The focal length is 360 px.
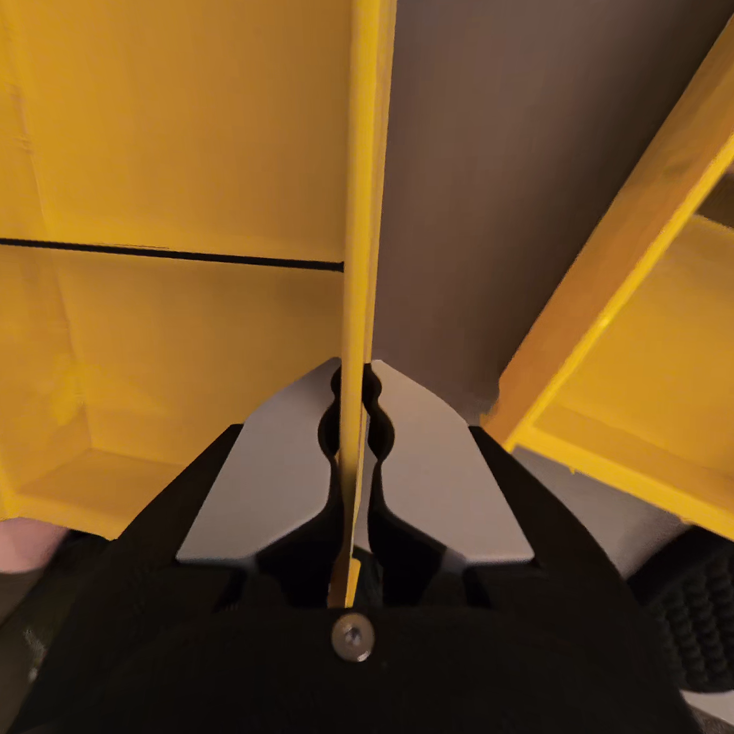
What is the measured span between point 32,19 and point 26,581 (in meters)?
0.417

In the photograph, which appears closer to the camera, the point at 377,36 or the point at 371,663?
the point at 371,663

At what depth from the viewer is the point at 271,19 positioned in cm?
15.1

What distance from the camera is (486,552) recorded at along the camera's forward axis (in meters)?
0.064

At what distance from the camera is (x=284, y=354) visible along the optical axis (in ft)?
0.617

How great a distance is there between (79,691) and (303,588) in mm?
51

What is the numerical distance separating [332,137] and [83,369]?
0.193m

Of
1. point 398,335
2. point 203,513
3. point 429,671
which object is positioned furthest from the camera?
point 398,335

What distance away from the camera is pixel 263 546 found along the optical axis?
2.51 inches

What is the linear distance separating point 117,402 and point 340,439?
0.186 m

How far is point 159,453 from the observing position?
22.4 cm

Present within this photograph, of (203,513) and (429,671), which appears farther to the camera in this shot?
(203,513)

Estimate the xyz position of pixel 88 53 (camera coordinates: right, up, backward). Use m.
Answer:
(-0.123, 0.137, -0.164)

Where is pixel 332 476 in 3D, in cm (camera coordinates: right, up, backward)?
(-0.8, -2.5, -7.9)

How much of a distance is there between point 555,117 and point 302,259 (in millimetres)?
161

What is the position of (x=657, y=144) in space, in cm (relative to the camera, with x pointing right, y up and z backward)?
(14.3, 10.9, -18.9)

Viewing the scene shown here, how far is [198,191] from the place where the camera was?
0.174 m

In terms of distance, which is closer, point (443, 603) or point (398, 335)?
point (443, 603)

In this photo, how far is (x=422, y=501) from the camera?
7.4 cm

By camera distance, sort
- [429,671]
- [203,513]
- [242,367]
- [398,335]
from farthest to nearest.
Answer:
[398,335], [242,367], [203,513], [429,671]

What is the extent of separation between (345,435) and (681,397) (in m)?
0.258

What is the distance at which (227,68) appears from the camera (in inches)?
6.20

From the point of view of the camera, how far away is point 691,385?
0.240 meters
